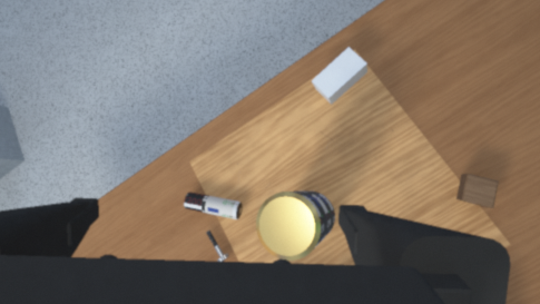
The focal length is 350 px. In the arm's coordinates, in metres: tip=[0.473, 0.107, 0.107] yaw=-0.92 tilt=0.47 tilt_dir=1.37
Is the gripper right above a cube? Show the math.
Cube: at (478, 190)
Going straight down, the gripper lands at: (304, 198)
Error right in the picture ~ 0.147 m
Error up in the picture ~ 0.010 m
Picture right, in the arm's axes = (cos(yaw), sin(yaw)) = (cos(-0.92), sin(-0.92)) = (0.606, -0.796)
Picture up, in the arm's axes = (-sin(yaw), cos(yaw)) = (0.796, 0.606)
Move = error right * picture right + error up * picture up = 0.147 * (0.606, -0.796) + 0.010 * (0.796, 0.606) = (0.097, -0.111) m
New position = tip + move = (0.473, 0.107) + (0.097, -0.111) = (0.570, -0.004) m
Distance to move = sqrt(0.097**2 + (-0.111)**2) = 0.147 m
Lined up (within 0.02 m)? 0.147 >= 0.02, so no
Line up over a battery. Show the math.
Battery: at (213, 205)
Going straight down, the gripper lands at: (304, 198)
Error right in the picture ~ -0.129 m
Error up in the picture ~ -0.014 m
Picture right, in the arm's axes = (cos(yaw), sin(yaw)) = (cos(-0.92), sin(-0.92)) = (0.606, -0.796)
Picture up, in the arm's axes = (-sin(yaw), cos(yaw)) = (0.796, 0.606)
Move = error right * picture right + error up * picture up = -0.129 * (0.606, -0.796) + (-0.014) * (0.796, 0.606) = (-0.089, 0.094) m
New position = tip + move = (0.473, 0.107) + (-0.089, 0.094) = (0.384, 0.201) m
Distance to move = sqrt((-0.089)**2 + 0.094**2) = 0.129 m
Lined up before moving (within 0.02 m)? 0.129 >= 0.02, so no
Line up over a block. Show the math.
Block: at (340, 75)
Going straight down, the gripper lands at: (304, 198)
Error right in the picture ~ 0.025 m
Error up in the picture ~ 0.133 m
Picture right, in the arm's axes = (cos(yaw), sin(yaw)) = (cos(-0.92), sin(-0.92)) = (0.606, -0.796)
Picture up, in the arm's axes = (-sin(yaw), cos(yaw)) = (0.796, 0.606)
Move = error right * picture right + error up * picture up = 0.025 * (0.606, -0.796) + 0.133 * (0.796, 0.606) = (0.121, 0.061) m
New position = tip + move = (0.473, 0.107) + (0.121, 0.061) = (0.594, 0.168) m
Distance to move = sqrt(0.121**2 + 0.061**2) = 0.136 m
Lined up before moving (within 0.02 m)? 0.136 >= 0.02, so no
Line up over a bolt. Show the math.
Bolt: at (217, 247)
Going straight down, the gripper lands at: (304, 198)
Error right in the picture ~ -0.126 m
Error up in the picture ~ -0.063 m
Picture right, in the arm's axes = (cos(yaw), sin(yaw)) = (cos(-0.92), sin(-0.92)) = (0.606, -0.796)
Picture up, in the arm's axes = (-sin(yaw), cos(yaw)) = (0.796, 0.606)
Move = error right * picture right + error up * picture up = -0.126 * (0.606, -0.796) + (-0.063) * (0.796, 0.606) = (-0.127, 0.062) m
New position = tip + move = (0.473, 0.107) + (-0.127, 0.062) = (0.346, 0.169) m
Distance to move = sqrt((-0.127)**2 + 0.062**2) = 0.141 m
Lined up before moving (within 0.02 m)? 0.141 >= 0.02, so no
